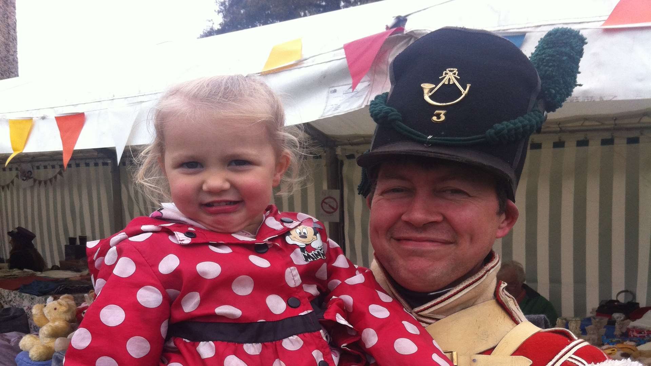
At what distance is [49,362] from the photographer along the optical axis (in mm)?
3209

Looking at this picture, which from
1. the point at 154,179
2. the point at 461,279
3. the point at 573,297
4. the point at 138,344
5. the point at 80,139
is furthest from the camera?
the point at 573,297

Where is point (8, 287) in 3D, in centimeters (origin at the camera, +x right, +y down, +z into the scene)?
(-384, 126, 552)

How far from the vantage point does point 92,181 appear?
689 centimetres

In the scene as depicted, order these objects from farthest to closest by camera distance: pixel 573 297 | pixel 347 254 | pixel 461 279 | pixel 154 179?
1. pixel 347 254
2. pixel 573 297
3. pixel 154 179
4. pixel 461 279

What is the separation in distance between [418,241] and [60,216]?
7.79 metres

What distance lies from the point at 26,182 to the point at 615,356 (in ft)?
27.7

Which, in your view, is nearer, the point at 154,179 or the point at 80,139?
the point at 154,179

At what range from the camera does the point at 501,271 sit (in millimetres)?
4266

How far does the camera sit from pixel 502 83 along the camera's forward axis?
1169 millimetres

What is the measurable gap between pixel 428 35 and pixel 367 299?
2.53ft

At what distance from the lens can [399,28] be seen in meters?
2.40

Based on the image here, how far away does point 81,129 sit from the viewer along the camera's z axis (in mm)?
3654

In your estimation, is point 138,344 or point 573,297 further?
point 573,297

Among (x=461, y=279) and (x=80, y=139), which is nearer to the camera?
(x=461, y=279)

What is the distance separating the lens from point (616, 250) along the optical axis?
4.11 metres

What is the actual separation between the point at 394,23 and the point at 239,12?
21751mm

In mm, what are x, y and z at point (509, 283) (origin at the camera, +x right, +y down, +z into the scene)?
(1742, 950, 4309)

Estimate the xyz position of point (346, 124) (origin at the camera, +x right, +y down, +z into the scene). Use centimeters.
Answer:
(17, -48, 375)

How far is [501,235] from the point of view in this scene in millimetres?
1317

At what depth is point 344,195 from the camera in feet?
16.1

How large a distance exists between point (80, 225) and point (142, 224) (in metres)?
6.91

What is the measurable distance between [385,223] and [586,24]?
1.59 metres
